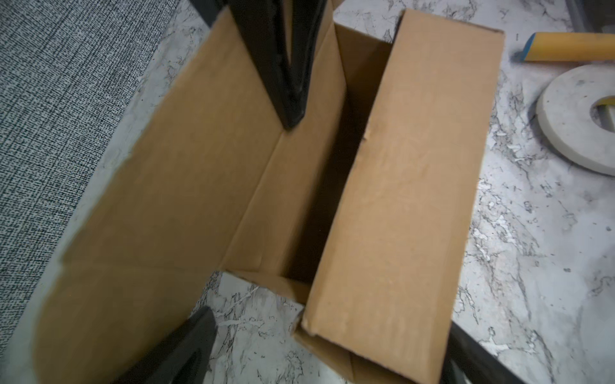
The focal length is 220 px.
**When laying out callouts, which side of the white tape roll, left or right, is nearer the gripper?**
left

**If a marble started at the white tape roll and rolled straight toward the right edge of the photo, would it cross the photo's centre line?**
no

